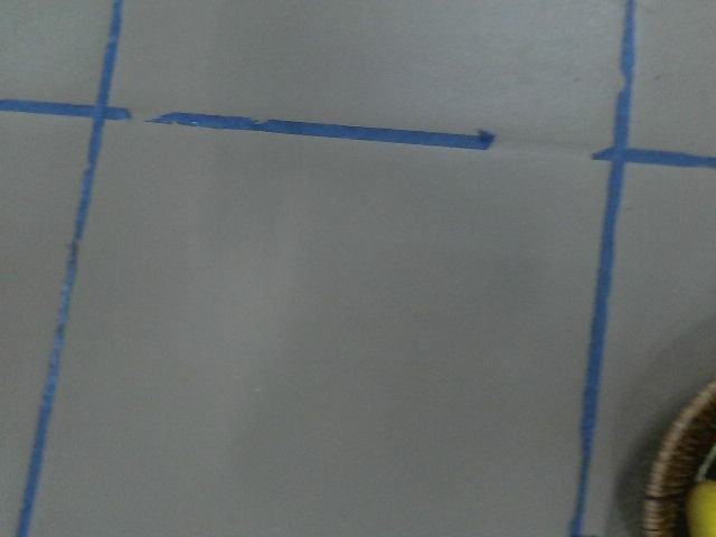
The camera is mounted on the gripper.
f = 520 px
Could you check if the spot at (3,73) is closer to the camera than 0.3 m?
No.
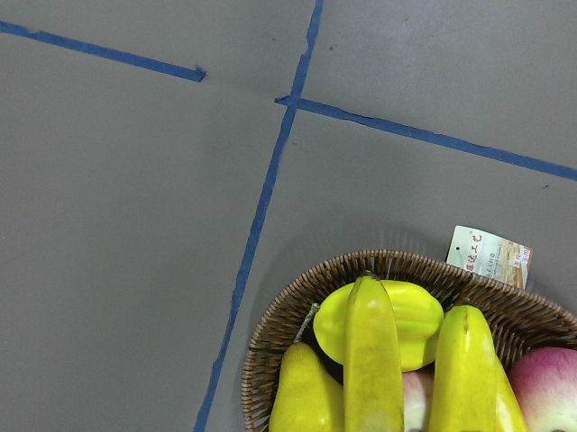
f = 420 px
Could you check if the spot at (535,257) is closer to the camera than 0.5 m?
Yes.
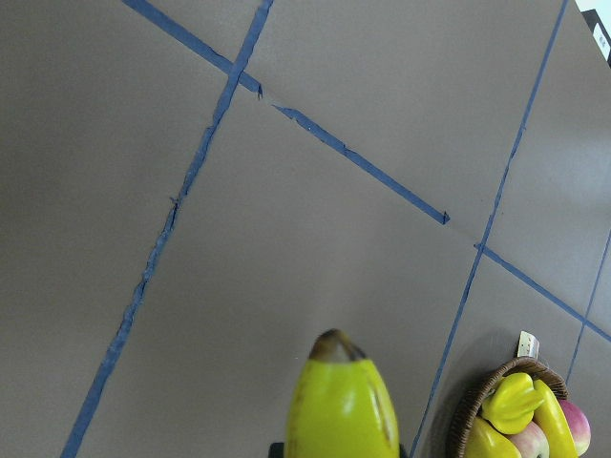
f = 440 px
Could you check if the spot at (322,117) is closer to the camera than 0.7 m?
Yes.
